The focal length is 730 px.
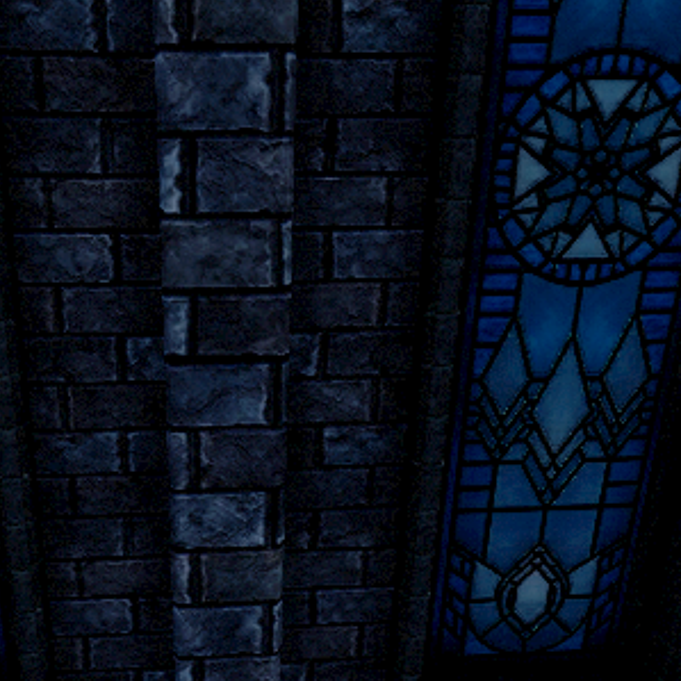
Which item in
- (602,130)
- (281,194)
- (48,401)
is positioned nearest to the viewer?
(281,194)

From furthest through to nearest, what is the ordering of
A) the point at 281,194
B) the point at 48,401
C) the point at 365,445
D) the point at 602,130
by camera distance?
the point at 602,130, the point at 365,445, the point at 48,401, the point at 281,194

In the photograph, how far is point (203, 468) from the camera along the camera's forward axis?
2.58m

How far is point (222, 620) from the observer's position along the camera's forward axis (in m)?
2.72

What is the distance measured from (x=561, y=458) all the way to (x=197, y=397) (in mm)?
1810

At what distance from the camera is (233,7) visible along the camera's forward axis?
91.4 inches

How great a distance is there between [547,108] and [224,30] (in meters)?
1.39

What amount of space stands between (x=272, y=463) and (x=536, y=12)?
1.93 metres

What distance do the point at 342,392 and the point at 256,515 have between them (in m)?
0.61

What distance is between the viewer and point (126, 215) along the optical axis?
8.57ft

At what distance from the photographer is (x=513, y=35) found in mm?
3058

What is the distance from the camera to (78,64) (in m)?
2.49

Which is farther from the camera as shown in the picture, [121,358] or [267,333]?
[121,358]

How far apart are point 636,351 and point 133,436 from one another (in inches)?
86.7

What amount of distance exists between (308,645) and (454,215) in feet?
6.24

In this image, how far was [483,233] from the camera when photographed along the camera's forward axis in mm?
3185

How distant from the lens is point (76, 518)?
109 inches

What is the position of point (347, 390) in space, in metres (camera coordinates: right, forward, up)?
(0.01, 2.93, -0.21)

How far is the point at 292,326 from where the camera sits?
9.29ft

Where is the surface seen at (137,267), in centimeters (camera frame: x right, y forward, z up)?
(-75, 265, 26)

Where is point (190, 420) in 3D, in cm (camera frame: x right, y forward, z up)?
(-54, 253, -29)

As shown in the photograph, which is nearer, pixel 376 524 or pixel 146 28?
pixel 146 28
